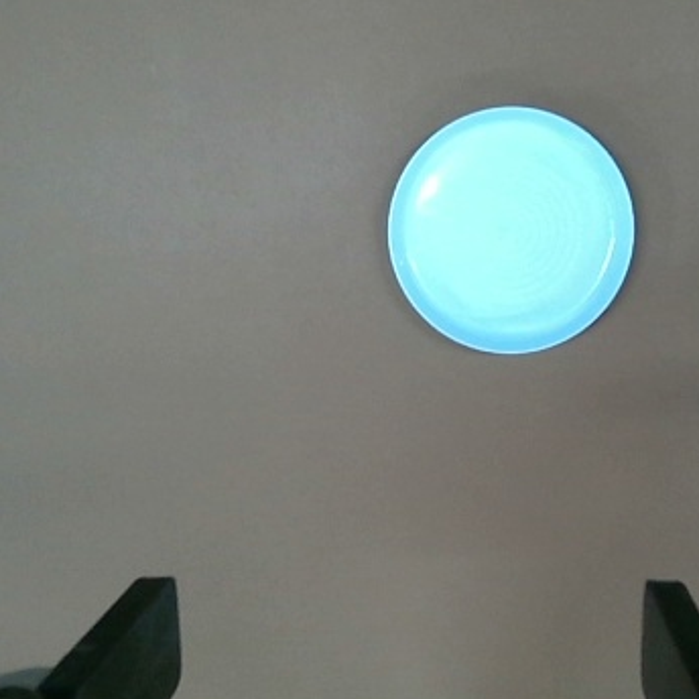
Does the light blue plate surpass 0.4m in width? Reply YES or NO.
NO

